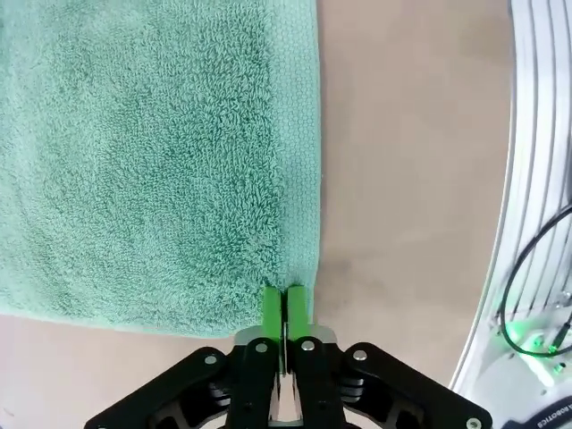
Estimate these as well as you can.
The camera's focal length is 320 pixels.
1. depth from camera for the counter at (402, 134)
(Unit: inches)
The counter at (402, 134) sits about 5.0 in away.
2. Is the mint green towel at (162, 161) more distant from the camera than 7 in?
no
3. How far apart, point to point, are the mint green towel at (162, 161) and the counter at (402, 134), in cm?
The distance is about 10.3 cm.
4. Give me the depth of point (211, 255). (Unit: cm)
14.9 cm, roughly.
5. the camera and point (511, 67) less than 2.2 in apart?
no
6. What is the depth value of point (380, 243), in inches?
Approximately 5.7 in.
